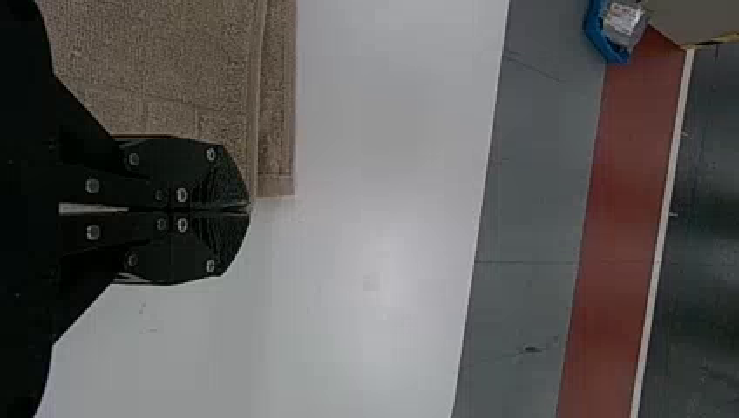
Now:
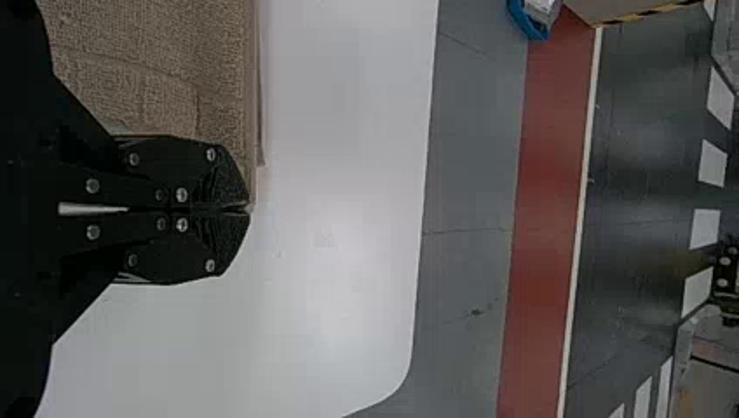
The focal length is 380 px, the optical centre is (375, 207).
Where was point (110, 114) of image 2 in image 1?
hidden
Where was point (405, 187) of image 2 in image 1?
[455, 229]
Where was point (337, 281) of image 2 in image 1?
[379, 322]
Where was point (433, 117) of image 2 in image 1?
[496, 141]
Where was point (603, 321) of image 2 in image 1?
[684, 373]
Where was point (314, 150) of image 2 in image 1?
[364, 191]
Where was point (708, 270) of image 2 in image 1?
out of view
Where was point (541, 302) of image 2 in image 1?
[607, 344]
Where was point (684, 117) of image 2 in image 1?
out of view
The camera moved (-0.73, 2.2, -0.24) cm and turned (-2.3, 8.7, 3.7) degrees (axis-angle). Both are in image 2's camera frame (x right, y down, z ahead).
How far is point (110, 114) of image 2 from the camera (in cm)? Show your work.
Same point in image 1: hidden, so can't triangulate
Depth by eye ≈ 21.1 cm
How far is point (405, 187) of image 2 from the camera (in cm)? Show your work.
Same point in image 1: (455, 229)
Lens distortion: small
Without the rotation = (455, 229) rotated by (2.3, -8.7, -3.7) degrees = (397, 210)
Shift in y = 210 - 187 = 23 px
Pixels from centre = 210 - 207 = 3 px
Depth = (focal length · move down - pixels from centre · move ahead) / shift = (380 · 2.2 - 3 · (-0.24)) / 23 = (836 - (-0.72)) / 23 = 836.72 / 23 = 36.4 cm
